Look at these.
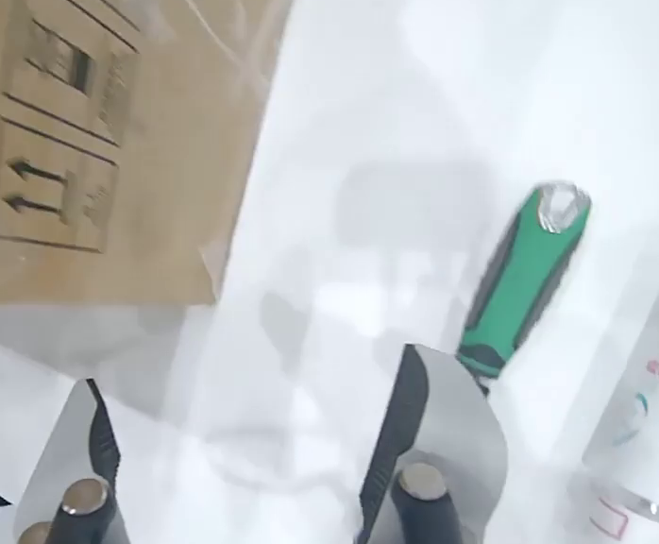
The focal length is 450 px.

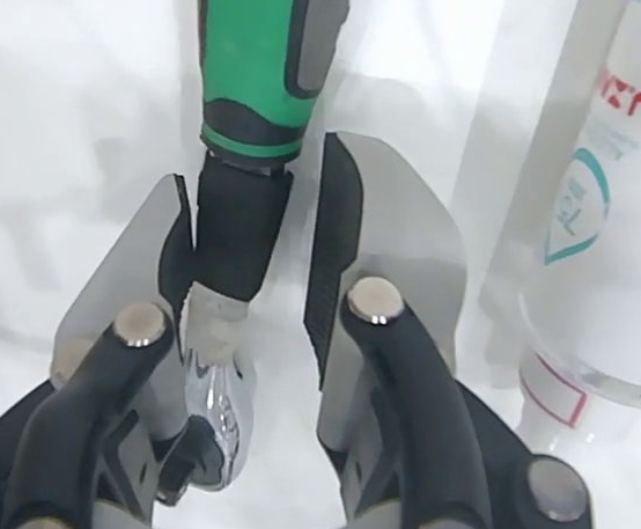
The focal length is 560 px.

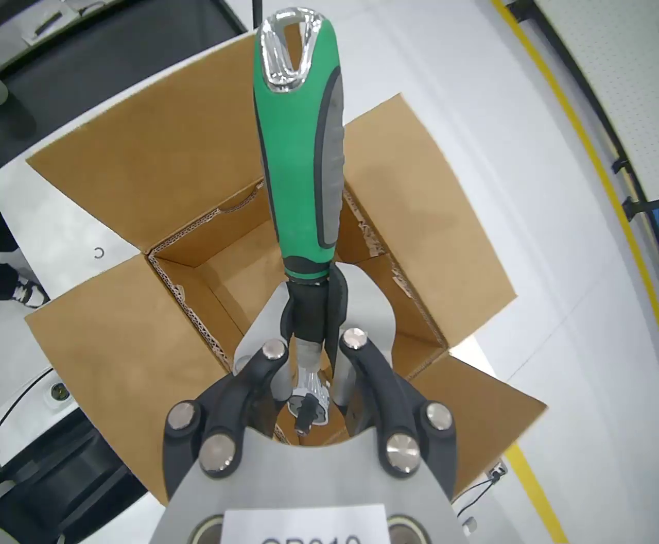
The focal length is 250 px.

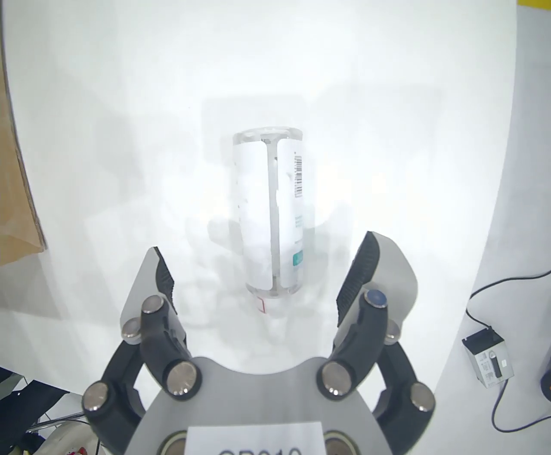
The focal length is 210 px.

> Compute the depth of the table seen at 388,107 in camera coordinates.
12.1 cm
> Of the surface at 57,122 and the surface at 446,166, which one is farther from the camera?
The surface at 57,122
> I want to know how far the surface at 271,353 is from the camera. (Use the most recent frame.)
18.8 cm
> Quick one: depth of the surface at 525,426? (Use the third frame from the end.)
14.9 cm
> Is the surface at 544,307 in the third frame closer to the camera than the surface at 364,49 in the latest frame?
No
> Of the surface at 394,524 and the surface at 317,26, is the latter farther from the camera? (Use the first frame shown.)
Yes
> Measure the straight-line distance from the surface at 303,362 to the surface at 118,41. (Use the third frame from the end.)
10.7 cm
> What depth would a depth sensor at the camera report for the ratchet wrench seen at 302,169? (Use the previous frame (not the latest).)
7.6 cm
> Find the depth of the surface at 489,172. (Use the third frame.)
135.7 cm
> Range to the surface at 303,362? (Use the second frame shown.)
17.8 cm
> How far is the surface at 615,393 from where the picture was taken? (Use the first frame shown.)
21.5 cm
